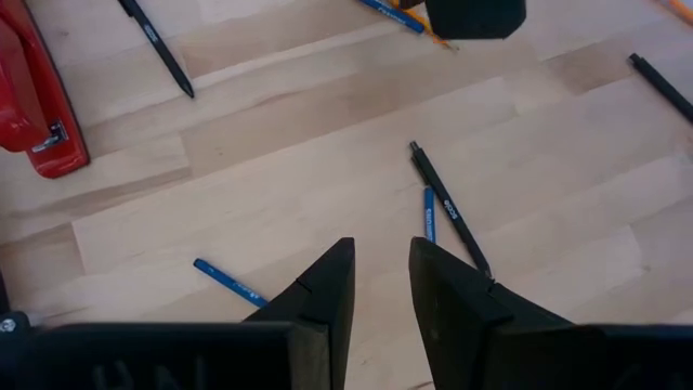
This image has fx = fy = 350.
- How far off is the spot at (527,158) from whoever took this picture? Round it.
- 0.35m
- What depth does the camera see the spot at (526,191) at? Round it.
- 0.34m
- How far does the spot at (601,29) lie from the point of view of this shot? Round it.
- 0.39m
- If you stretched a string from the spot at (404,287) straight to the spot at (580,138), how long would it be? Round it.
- 0.24m
